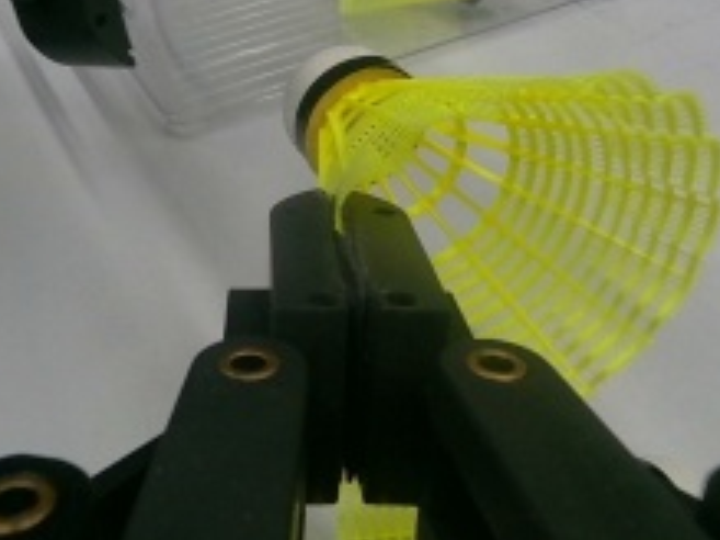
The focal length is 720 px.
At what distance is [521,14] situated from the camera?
0.348m

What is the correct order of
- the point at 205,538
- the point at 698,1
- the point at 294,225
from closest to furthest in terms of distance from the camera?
the point at 205,538 < the point at 294,225 < the point at 698,1

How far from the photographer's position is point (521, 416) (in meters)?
0.068

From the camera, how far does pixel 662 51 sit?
33.8cm

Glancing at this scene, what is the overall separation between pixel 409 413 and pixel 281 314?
0.061 ft

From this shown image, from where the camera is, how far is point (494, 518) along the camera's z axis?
63mm

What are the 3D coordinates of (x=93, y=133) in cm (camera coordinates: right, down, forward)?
(-10.7, -5.5, 27.4)

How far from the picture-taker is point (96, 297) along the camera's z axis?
0.717 feet

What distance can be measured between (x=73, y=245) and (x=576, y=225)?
0.522 ft

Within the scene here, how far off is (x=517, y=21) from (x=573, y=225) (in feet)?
0.703

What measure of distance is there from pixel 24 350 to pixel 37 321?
0.011 metres

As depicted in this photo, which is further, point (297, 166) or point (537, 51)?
point (537, 51)

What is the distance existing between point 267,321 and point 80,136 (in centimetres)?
21.6

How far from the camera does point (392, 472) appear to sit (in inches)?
3.39

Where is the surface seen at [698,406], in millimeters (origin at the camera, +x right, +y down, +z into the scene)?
(91, 37, 208)

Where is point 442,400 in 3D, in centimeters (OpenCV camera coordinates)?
(0.8, 1.3, 7.4)

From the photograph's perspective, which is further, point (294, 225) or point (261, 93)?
point (261, 93)

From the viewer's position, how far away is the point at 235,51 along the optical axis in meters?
0.273

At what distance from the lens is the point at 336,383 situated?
8.4 cm

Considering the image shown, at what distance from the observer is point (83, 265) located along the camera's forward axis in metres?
0.227

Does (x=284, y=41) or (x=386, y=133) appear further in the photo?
(x=284, y=41)

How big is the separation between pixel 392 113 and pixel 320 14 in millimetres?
180

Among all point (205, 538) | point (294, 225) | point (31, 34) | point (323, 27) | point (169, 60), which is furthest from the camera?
point (323, 27)
